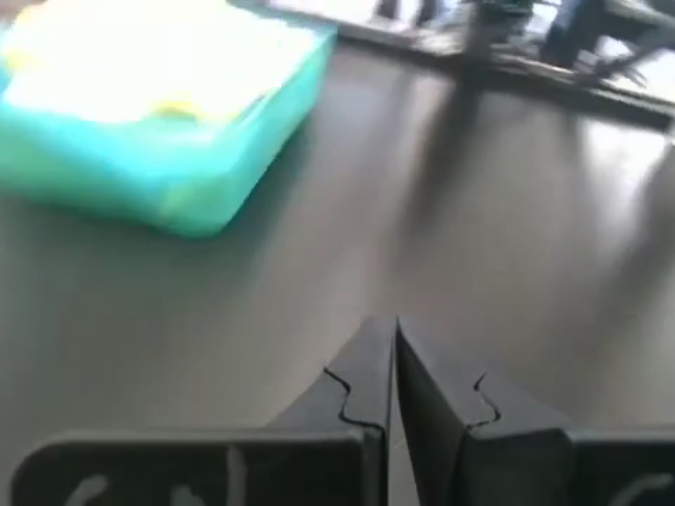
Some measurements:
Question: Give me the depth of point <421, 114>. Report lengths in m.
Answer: about 0.482 m

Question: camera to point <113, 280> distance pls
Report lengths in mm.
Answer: about 244 mm

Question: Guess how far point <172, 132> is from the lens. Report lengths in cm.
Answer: about 25.6 cm

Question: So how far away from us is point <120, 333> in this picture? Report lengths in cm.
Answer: about 21.7 cm

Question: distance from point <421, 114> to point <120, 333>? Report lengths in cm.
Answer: about 37.6 cm

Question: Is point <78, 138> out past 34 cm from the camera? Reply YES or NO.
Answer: NO

